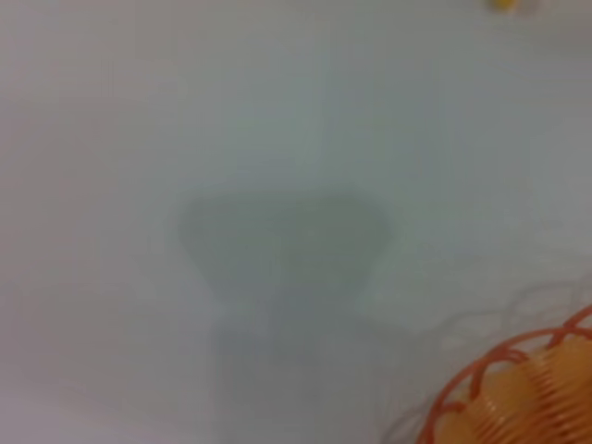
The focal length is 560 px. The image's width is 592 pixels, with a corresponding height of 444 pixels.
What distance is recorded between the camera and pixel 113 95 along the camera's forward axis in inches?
13.68

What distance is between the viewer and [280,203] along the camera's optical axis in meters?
0.301

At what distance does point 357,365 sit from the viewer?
0.847 ft

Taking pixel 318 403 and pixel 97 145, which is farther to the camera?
pixel 97 145

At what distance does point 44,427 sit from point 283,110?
20.5 centimetres

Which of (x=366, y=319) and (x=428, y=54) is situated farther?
(x=428, y=54)

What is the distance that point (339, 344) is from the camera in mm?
264

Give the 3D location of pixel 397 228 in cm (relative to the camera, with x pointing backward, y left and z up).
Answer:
(-28.6, -5.5, -0.2)

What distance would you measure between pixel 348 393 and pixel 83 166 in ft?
0.642

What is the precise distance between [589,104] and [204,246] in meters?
0.220

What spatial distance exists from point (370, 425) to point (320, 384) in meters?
0.028

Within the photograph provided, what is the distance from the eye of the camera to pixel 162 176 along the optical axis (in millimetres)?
318

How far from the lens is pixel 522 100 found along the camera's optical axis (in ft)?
1.022

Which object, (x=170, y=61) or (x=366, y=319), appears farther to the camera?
(x=170, y=61)

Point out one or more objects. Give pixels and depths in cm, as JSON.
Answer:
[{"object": "basket", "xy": [522, 392], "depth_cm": 23.6}]

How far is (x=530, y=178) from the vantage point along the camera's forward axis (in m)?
0.291

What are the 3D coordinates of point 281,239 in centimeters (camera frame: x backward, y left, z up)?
(-29.2, 0.4, -0.8)

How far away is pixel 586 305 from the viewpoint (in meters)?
0.259
